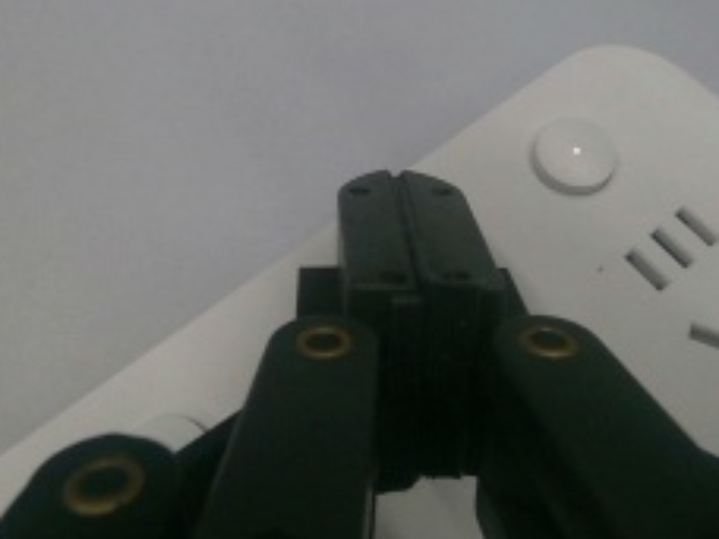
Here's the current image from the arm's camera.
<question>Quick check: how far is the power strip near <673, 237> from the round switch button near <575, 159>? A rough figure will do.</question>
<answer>~2 cm</answer>
